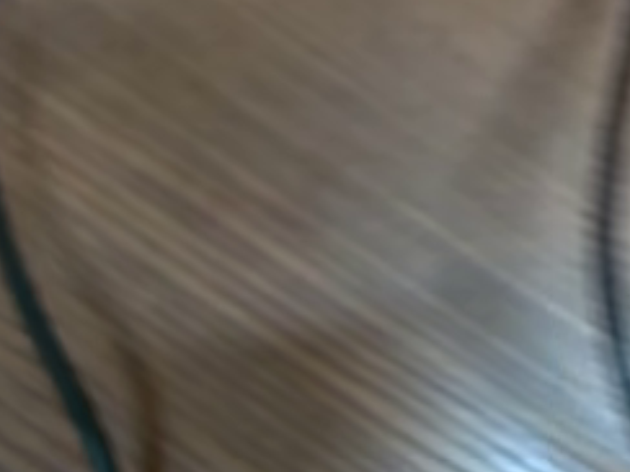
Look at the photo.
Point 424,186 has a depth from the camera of 19.7 centimeters.
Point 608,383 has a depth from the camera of 19.2 centimeters.
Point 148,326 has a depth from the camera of 19.0 centimeters.
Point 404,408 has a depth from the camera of 19.0 centimeters.
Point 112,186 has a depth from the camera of 19.5 centimeters.
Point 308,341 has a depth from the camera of 19.1 centimeters.
